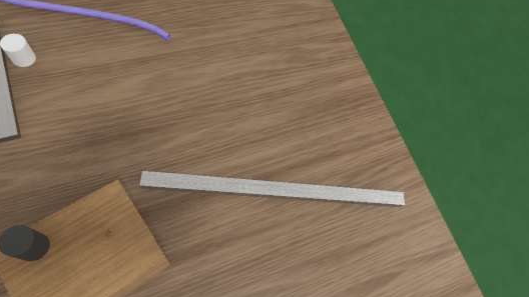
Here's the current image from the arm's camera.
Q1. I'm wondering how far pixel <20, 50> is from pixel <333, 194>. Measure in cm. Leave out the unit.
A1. 29.6

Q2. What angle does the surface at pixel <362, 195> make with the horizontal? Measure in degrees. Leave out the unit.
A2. 0

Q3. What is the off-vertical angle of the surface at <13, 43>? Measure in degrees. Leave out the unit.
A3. 90

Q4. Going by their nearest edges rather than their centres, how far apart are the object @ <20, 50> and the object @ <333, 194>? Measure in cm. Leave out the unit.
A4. 14.5

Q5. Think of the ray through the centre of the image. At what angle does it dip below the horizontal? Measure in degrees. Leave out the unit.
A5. 66

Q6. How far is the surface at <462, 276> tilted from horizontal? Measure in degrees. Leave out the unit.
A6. 0

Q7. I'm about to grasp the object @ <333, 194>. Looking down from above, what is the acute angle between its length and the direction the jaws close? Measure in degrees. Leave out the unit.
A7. 1

